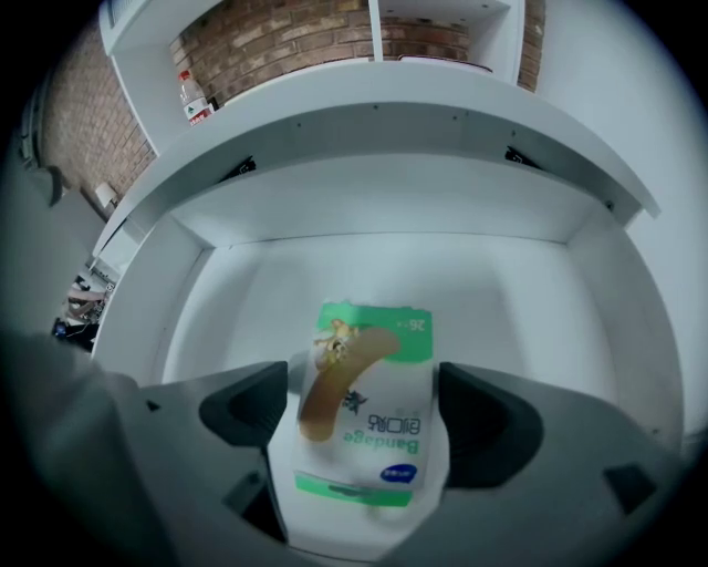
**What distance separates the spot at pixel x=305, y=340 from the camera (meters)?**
The camera is 0.115 meters from the spot at pixel x=305, y=340.

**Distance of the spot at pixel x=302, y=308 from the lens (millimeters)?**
Maybe 130 millimeters.

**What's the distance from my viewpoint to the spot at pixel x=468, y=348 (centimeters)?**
About 9.7 centimeters from the camera.

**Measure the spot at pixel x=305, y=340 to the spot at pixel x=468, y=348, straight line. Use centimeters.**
They're about 11.4 centimeters apart.

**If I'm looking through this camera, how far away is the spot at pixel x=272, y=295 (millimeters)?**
It's 140 millimeters away.

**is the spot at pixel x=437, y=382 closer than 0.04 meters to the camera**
no

